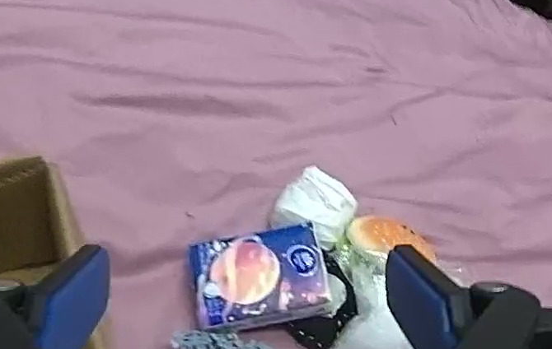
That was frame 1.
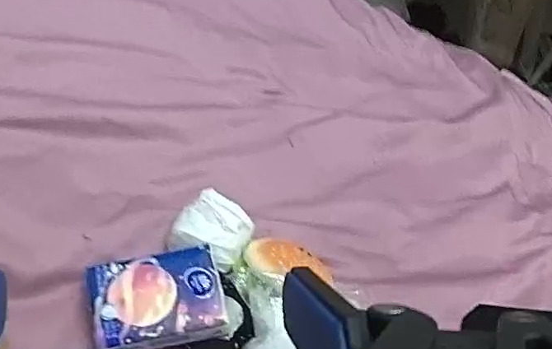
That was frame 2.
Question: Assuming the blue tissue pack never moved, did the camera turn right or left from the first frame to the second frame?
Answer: Right

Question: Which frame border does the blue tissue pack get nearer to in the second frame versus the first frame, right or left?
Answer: Left

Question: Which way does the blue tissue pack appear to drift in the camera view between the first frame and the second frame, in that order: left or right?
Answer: Left

